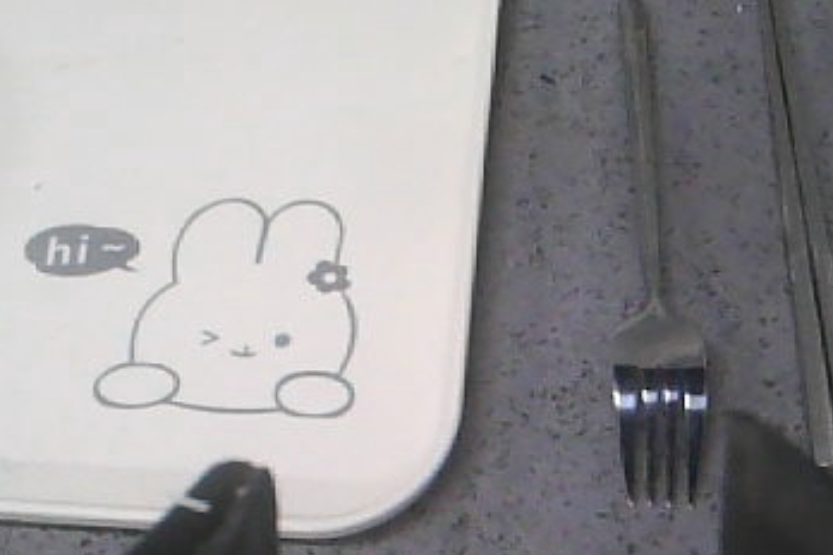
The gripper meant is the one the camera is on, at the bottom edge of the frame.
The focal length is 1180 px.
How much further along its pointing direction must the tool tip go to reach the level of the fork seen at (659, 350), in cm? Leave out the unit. 18.0
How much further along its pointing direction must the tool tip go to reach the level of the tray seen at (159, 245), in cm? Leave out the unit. 21.3
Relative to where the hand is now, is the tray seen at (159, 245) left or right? left
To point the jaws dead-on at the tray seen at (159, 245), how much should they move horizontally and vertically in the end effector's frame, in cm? left 9.7, down 5.5
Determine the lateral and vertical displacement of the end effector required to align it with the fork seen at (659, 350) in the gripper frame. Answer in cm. right 4.2, down 7.1
